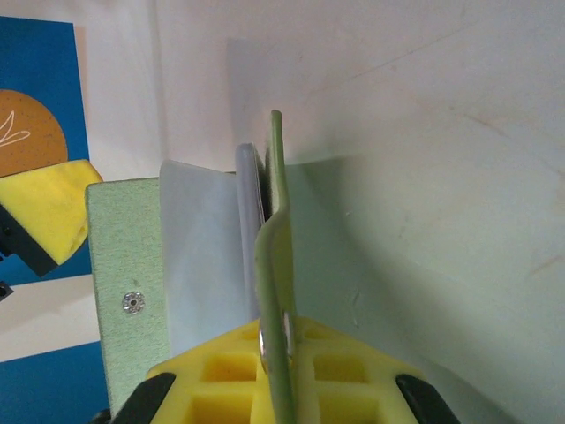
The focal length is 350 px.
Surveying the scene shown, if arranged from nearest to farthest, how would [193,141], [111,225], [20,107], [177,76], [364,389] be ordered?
[364,389] → [111,225] → [193,141] → [177,76] → [20,107]

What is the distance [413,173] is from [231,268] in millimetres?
65

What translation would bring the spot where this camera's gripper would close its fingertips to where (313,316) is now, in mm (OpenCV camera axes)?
(12, 9, 48)

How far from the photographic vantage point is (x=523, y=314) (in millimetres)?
63

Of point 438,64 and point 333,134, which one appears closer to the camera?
point 438,64

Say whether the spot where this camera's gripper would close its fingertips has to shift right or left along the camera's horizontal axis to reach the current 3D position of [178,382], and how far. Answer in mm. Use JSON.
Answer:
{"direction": "left", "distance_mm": 20}

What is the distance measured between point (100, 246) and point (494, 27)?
146 mm

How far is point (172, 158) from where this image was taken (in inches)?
22.07

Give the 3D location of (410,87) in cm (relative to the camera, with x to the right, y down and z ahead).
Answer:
(3.1, -3.0, 8.3)

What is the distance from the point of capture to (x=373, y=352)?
0.072 m

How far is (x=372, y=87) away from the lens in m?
0.095

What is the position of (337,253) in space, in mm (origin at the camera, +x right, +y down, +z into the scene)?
(20, 14, 120)

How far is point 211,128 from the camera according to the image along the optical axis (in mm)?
281

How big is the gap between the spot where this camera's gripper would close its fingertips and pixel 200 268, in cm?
4.5

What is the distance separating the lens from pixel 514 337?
6.5 cm

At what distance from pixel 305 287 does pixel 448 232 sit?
8.0cm

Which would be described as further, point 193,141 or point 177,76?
point 177,76

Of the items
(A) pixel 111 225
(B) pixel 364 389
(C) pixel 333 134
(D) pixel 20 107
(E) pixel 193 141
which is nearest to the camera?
(B) pixel 364 389

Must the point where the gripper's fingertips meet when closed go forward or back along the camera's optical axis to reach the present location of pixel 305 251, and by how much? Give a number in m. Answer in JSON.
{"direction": "forward", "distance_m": 0.049}

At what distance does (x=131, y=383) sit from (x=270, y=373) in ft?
0.337

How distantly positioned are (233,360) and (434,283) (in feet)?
0.161

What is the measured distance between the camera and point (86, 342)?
1.958 ft

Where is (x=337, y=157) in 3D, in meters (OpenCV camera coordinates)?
(0.019, -0.018, 0.115)

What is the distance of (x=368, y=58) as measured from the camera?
0.313 feet

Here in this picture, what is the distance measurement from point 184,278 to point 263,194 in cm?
5.2

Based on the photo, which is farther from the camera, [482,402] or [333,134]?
[333,134]

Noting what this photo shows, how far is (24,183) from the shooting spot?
0.181 metres
